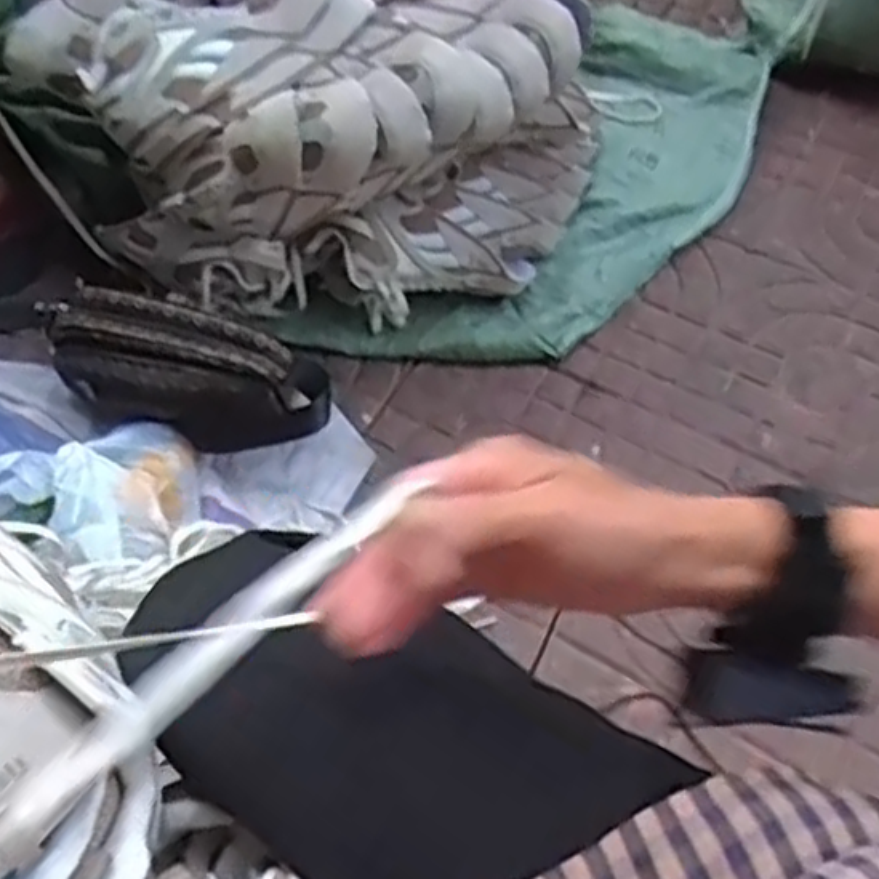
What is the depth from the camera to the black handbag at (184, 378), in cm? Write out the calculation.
Opposite edges: (36, 309), (331, 404)
Real span across the line of sight ≈ 28.7 cm
Span in pixels = √((331 − 36)² + (404 − 309)²) = 310 px
Focal length ≈ 1010 px
Distance = focal length × real span / span in pixels = 1010 × 28.7 / 310 = 93.5 cm
